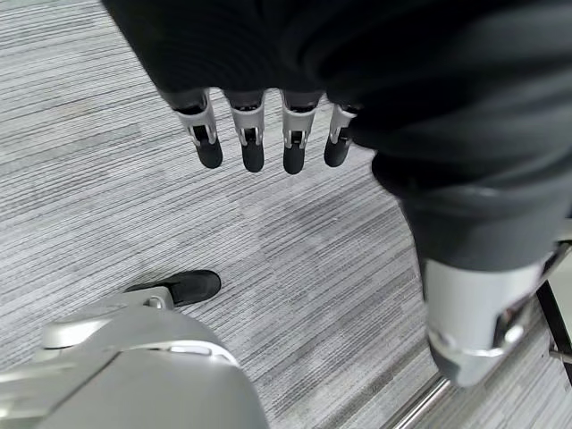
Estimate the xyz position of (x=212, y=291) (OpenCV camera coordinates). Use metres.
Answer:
(-0.166, 0.128, 0.582)

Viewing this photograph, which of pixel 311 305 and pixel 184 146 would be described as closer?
pixel 184 146

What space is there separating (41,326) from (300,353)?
511 millimetres

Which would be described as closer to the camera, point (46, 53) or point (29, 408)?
point (29, 408)

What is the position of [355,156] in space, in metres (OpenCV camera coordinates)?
(0.178, -0.208, 0.787)

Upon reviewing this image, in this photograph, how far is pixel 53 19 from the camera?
0.554 m

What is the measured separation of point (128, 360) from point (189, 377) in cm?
2.6

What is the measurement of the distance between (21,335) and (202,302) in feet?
1.000

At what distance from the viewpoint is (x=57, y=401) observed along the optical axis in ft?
0.273

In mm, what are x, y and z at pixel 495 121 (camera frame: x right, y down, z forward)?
(27, -14, 36)

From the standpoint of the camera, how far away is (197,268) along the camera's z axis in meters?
0.601

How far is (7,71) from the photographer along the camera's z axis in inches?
20.36

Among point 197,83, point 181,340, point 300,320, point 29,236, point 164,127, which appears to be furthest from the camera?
point 300,320

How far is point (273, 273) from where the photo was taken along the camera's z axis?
660mm

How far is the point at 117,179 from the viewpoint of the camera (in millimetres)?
565

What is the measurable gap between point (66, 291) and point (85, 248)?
83mm

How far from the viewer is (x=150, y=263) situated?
570 millimetres

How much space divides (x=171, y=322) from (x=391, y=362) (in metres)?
0.758

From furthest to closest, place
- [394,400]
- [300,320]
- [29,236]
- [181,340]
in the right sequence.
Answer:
[394,400] → [300,320] → [29,236] → [181,340]

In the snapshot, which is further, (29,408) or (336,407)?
(336,407)

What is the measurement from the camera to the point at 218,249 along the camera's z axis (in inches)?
24.43

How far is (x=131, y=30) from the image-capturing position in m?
0.062

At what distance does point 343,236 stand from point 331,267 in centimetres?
9.2
